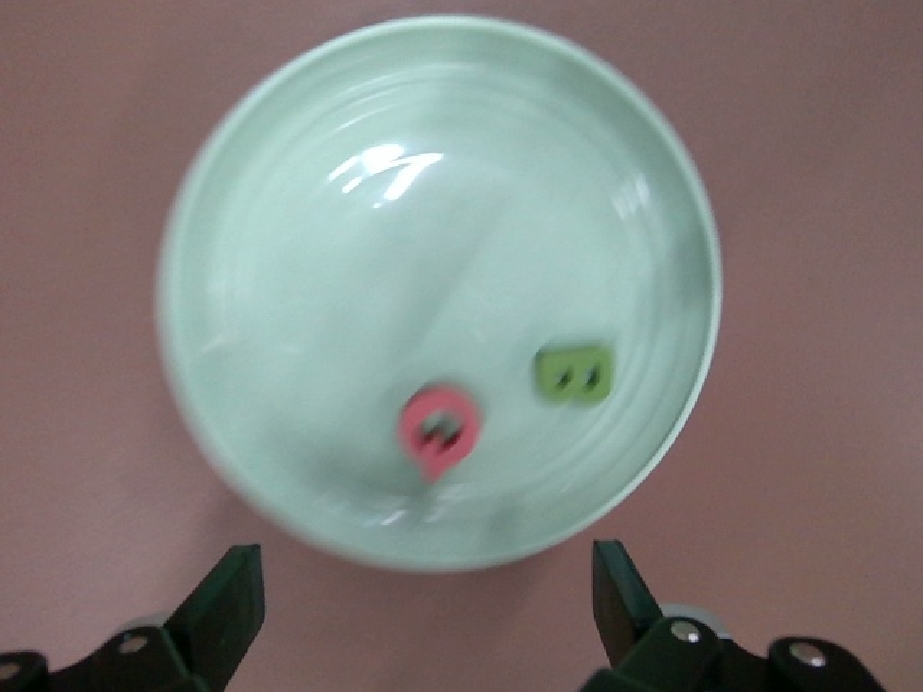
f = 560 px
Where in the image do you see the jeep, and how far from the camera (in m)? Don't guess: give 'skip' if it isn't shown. skip
